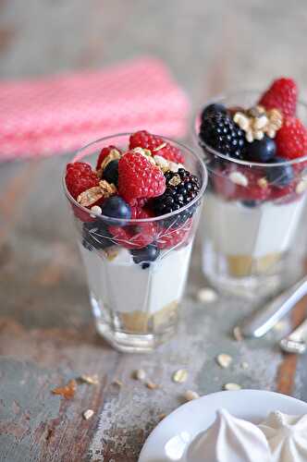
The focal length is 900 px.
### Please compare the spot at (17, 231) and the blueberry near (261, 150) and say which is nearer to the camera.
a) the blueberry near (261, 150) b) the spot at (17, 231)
a

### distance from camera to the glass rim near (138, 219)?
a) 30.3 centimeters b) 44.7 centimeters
b

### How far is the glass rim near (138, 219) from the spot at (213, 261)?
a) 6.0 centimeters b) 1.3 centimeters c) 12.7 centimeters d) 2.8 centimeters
c

